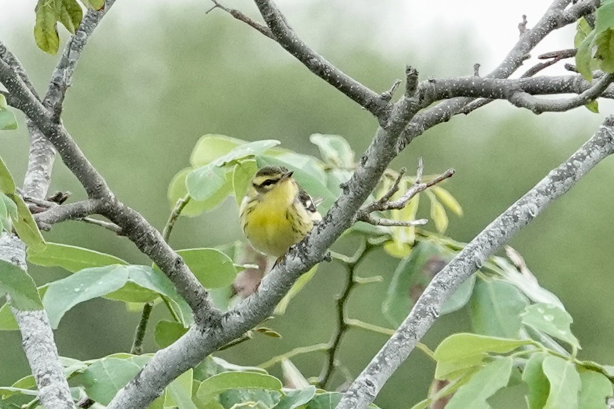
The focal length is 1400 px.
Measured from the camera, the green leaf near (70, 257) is ninety-three centimetres away.
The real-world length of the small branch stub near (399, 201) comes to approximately six centimetres.
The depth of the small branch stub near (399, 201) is eighty-four centimetres.
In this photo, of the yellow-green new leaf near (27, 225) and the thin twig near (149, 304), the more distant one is the thin twig.
